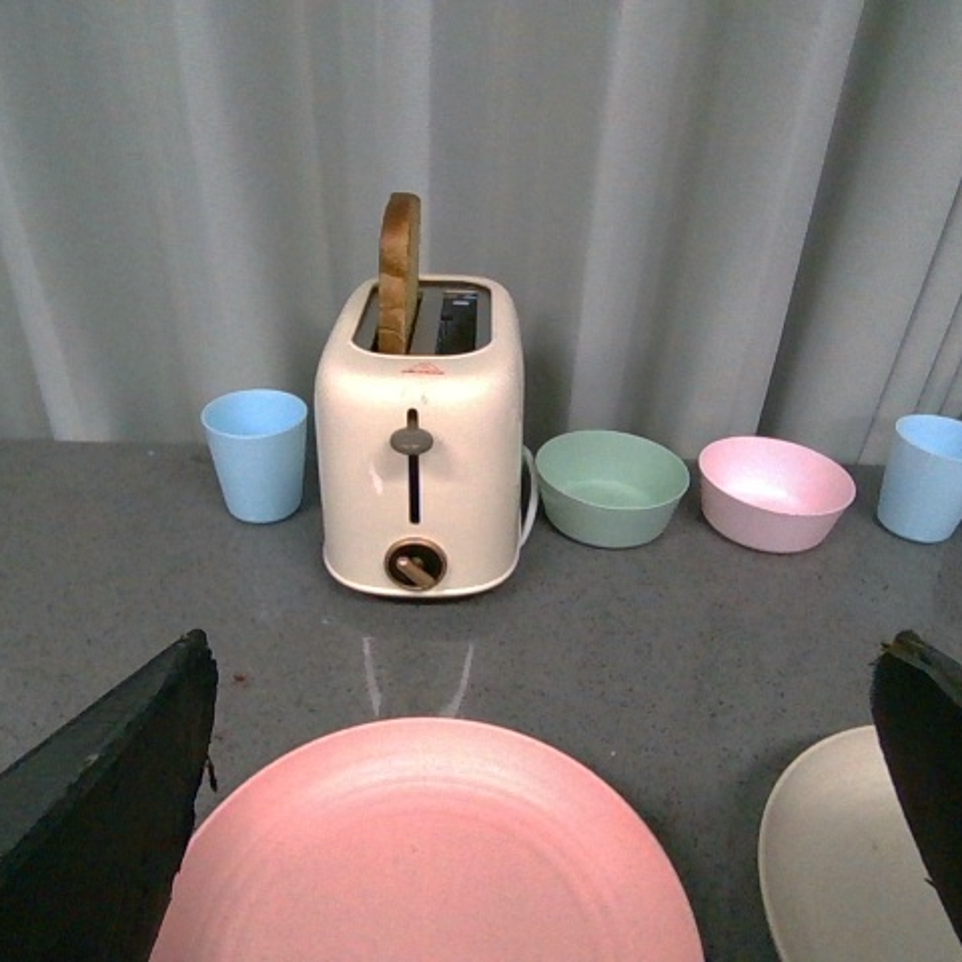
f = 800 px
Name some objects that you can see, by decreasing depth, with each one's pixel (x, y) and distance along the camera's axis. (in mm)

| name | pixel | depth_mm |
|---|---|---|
| green bowl | [612, 490] | 677 |
| pink bowl | [762, 494] | 676 |
| blue cup | [255, 437] | 566 |
| bread slice | [399, 247] | 486 |
| cream toaster | [419, 449] | 450 |
| pink plate | [415, 838] | 395 |

